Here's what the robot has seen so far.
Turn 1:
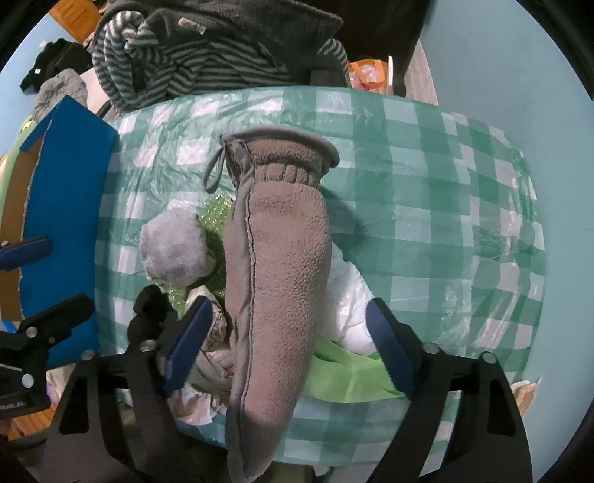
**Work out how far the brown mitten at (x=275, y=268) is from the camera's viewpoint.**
~4 inches

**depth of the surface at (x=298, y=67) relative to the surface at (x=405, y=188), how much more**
~5 inches

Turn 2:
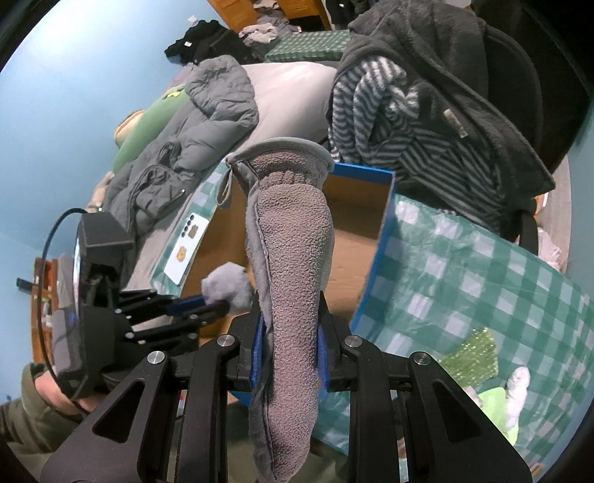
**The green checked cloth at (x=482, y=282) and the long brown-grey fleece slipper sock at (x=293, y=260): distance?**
~12 inches

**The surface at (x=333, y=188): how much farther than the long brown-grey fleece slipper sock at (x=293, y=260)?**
~9 inches

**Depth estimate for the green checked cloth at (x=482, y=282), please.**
~9 inches

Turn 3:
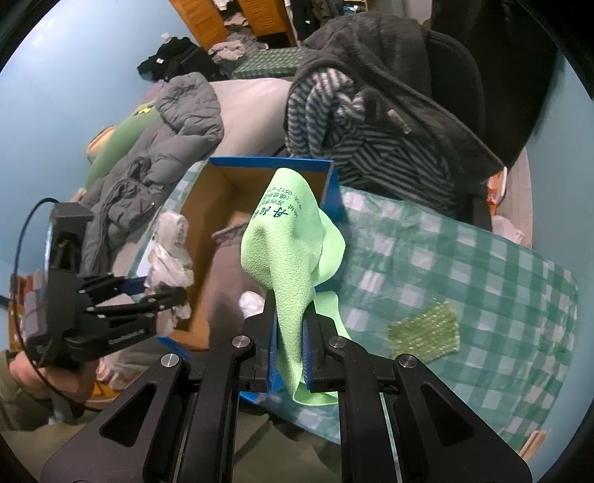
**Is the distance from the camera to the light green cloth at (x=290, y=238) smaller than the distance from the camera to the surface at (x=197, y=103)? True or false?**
true

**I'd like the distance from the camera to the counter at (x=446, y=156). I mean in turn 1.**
~7 inches

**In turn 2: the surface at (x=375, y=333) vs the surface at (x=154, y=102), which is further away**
the surface at (x=154, y=102)

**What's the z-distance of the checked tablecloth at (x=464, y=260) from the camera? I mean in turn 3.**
~11 inches

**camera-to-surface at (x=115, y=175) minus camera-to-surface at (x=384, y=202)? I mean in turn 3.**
~28 inches

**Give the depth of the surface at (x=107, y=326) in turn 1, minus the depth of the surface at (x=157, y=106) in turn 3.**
-32 inches

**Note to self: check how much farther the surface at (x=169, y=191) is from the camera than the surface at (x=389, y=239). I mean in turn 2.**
~23 inches

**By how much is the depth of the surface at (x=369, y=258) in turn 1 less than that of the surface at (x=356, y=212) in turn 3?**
7 inches

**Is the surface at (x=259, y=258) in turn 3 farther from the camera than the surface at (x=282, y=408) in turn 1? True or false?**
true

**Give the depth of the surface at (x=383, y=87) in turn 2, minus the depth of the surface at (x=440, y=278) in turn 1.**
6 inches

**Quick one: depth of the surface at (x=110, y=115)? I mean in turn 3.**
~50 inches

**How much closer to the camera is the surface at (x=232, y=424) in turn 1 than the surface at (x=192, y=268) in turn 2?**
9 inches

